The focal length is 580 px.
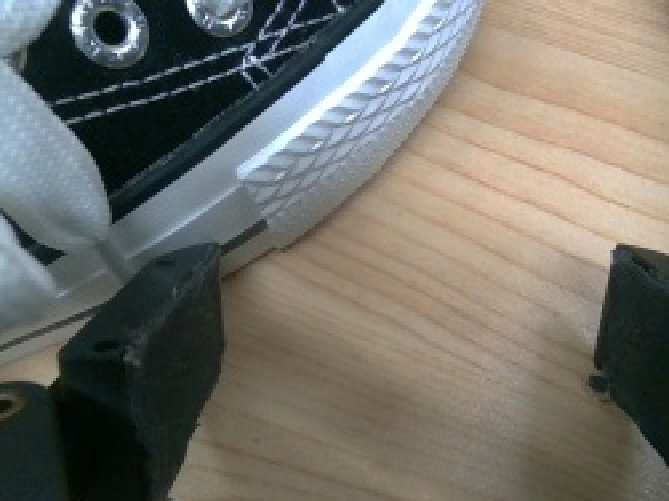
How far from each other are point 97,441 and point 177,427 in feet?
0.035

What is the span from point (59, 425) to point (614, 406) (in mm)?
88

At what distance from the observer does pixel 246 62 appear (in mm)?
93

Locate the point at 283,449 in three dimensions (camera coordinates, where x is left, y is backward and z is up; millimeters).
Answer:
(9, -99, -34)

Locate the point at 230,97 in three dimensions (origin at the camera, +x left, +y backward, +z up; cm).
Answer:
(1.6, -9.3, 2.4)

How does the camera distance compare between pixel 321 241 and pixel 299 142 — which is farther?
pixel 321 241

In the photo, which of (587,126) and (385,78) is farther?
(587,126)

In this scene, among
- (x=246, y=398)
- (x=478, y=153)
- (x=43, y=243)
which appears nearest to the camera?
(x=43, y=243)

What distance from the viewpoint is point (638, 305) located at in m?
0.081

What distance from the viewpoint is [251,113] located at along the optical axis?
9.4 centimetres

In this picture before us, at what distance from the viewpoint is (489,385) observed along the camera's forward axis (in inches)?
4.06

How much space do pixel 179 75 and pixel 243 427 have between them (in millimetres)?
59

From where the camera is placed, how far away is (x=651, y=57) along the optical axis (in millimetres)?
142

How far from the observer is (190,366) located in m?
0.075

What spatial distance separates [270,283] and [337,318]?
0.050 ft

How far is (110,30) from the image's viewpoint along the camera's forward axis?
82mm

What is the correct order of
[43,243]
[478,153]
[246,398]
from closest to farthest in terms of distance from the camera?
[43,243] < [246,398] < [478,153]

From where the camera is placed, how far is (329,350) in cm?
10.7

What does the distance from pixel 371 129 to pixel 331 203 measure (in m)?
0.017

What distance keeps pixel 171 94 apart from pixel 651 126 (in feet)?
0.350

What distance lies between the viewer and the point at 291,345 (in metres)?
0.108

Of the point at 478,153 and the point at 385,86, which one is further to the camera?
the point at 478,153

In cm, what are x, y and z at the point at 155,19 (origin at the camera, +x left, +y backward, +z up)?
(2.6, -8.5, 3.3)
